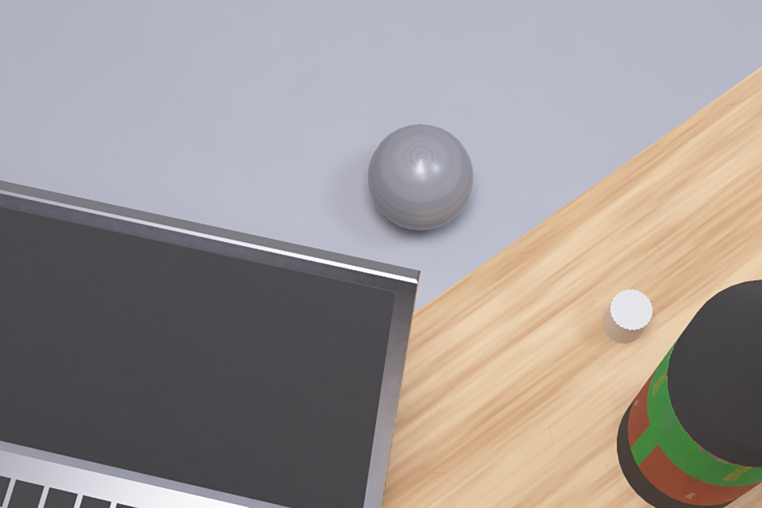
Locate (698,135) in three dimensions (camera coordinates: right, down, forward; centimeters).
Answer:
(19.0, -7.1, 83.5)

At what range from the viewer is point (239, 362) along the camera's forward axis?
67.1 cm

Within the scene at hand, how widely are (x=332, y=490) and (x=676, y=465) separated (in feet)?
0.58

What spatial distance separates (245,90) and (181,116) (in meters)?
0.04

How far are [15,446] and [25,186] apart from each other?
191 mm

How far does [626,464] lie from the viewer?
0.75 meters

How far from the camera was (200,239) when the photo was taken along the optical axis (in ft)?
2.03

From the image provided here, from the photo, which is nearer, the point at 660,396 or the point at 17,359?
the point at 660,396

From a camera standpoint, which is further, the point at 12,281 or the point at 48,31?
the point at 48,31

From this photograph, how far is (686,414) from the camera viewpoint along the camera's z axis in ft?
2.00

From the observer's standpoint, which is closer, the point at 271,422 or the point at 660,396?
the point at 660,396

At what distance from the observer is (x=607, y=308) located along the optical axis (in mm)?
800

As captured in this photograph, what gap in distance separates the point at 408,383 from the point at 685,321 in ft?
0.53

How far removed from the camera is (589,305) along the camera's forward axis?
801mm

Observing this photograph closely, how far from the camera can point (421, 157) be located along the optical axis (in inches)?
30.18

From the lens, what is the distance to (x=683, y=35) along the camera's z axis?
857mm

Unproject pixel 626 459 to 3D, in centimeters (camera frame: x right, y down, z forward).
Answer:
(13.2, 11.1, 75.1)
